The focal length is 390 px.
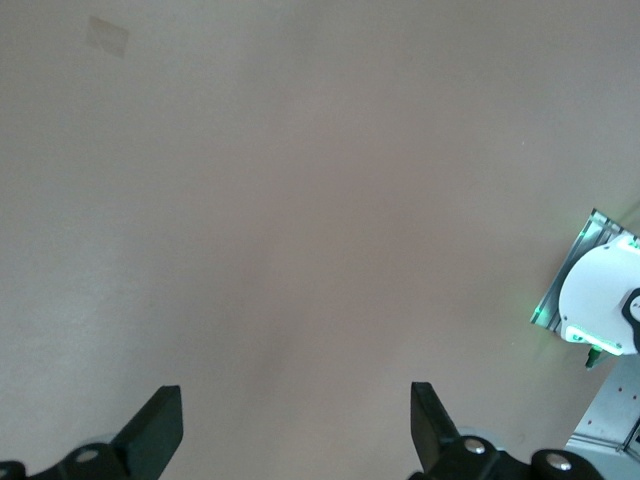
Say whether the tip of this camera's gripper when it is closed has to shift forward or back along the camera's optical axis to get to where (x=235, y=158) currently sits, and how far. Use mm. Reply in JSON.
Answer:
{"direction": "forward", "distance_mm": 225}

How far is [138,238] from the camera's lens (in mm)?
381

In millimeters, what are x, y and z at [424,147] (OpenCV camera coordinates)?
(120, -114, 456)

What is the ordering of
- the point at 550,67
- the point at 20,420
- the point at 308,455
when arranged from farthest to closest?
the point at 308,455
the point at 550,67
the point at 20,420

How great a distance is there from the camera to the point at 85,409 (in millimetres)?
413

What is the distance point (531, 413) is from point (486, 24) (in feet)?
2.059

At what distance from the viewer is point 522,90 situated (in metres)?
0.478

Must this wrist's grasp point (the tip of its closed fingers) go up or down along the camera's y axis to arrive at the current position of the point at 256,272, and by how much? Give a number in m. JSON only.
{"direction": "up", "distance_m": 0.031}

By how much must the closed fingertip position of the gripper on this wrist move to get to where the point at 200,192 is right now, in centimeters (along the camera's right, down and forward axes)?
(-11.3, -11.4, 22.4)

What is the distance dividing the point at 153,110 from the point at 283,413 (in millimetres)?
387

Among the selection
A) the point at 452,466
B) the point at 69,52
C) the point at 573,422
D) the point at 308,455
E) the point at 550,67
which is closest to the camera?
the point at 452,466

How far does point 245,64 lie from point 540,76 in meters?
0.367

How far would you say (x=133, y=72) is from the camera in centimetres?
34.0

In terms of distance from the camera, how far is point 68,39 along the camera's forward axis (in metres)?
0.319

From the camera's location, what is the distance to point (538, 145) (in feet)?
1.682

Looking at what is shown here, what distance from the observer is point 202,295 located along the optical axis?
1.378 feet

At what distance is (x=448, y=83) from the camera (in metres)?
0.442

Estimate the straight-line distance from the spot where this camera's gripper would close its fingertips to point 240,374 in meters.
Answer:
0.326

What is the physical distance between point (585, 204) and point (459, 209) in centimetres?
23.1

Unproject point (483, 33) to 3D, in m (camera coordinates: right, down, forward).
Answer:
(0.183, -0.241, 0.438)

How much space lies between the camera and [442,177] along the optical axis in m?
0.477

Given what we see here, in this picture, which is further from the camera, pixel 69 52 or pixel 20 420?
pixel 20 420

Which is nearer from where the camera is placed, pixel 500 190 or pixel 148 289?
pixel 148 289

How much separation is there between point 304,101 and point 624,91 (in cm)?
46.5

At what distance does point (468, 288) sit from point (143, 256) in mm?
419

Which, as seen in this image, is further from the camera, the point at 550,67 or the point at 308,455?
the point at 308,455

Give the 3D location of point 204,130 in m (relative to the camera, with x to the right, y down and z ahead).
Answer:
(-0.114, -0.110, 0.372)
